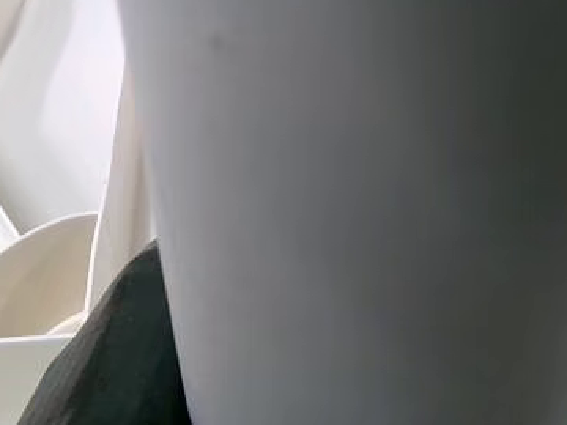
Which object, pixel 25,142 or the leg at 444,153, has more distance to the camera?
=> pixel 25,142
Tell me the distance from the viewpoint to pixel 284,11. (in meters) Digits only.
=> 0.042
Roughly how far is pixel 254,63 from the leg at 444,153 in the actual scene (meters)? Digits only.
=> 0.015
Report the depth value at pixel 323,51. (in meters) Digits only.
=> 0.043
Tell me if pixel 109,378 is beyond 0.033m from the camera.
=> Yes
Would pixel 359,195 be more than 0.085m from the camera in this shot?
=> No
What depth would a depth sensor at the camera report for pixel 254,63 (meters)? Digits only.
=> 0.045
